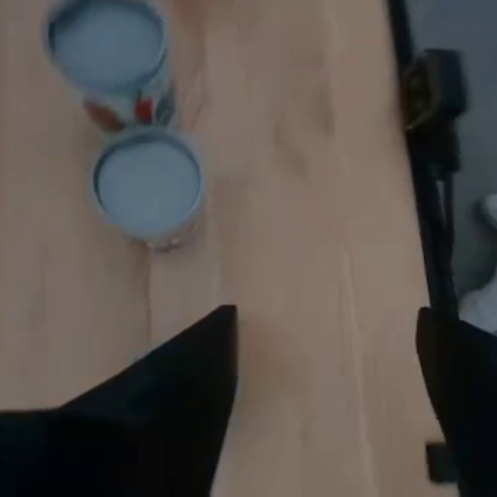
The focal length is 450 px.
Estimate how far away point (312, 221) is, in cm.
32.4
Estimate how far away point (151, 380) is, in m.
0.07
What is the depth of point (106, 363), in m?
0.28
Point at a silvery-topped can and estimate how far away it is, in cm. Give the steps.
Pixel: (105, 33)
Edges: (60, 71), (166, 59)
Size in the image = √((166 − 60)² + (71 − 59)²) = 107 px
Physical size ≈ 5.5 cm
Depth = focal length × physical size ÷ size in the image = 450 × 5.5 ÷ 107 = 23.1 cm
